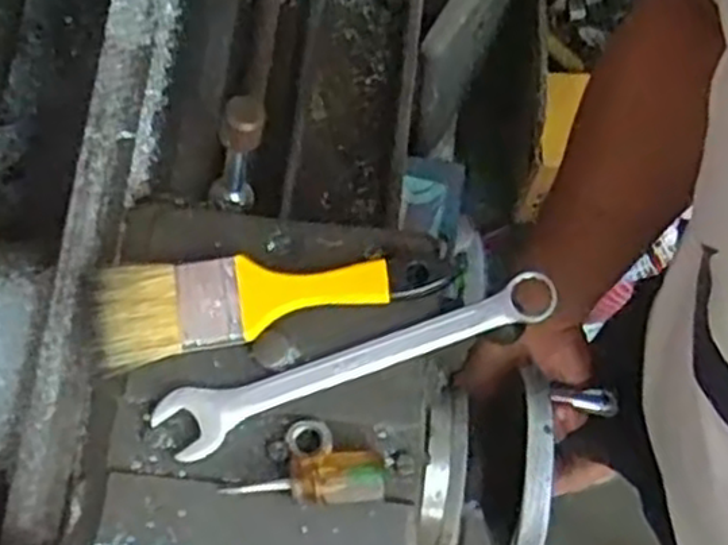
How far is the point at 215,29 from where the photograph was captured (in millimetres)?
597

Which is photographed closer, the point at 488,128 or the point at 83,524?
the point at 83,524

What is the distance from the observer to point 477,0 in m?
1.001

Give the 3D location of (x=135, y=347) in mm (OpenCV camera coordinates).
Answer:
(-120, 39, 472)

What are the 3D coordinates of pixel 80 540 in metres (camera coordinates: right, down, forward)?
(-0.149, 0.141, 0.473)

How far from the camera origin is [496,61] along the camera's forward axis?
4.324ft

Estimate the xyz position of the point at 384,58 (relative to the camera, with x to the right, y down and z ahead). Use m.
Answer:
(0.020, -0.210, 0.875)

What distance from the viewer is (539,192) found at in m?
1.354

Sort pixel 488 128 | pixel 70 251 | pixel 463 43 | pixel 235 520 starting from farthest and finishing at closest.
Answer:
pixel 488 128 > pixel 463 43 > pixel 70 251 > pixel 235 520

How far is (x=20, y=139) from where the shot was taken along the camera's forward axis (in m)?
0.944

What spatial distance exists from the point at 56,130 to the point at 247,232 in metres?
0.550

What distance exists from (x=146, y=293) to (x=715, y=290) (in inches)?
11.28

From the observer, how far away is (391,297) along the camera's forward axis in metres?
0.484

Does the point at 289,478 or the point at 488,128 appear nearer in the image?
the point at 289,478

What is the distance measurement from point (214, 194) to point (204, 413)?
0.130 m

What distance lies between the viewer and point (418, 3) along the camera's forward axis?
0.875m

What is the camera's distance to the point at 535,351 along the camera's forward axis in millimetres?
629

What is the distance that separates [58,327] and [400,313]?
0.203 m

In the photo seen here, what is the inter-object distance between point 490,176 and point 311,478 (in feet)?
3.445

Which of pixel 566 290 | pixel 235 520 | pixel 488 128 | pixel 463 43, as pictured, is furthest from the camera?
pixel 488 128

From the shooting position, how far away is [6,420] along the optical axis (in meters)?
0.570

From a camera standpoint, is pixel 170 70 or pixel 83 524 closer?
pixel 83 524

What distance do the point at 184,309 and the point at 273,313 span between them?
0.047 metres
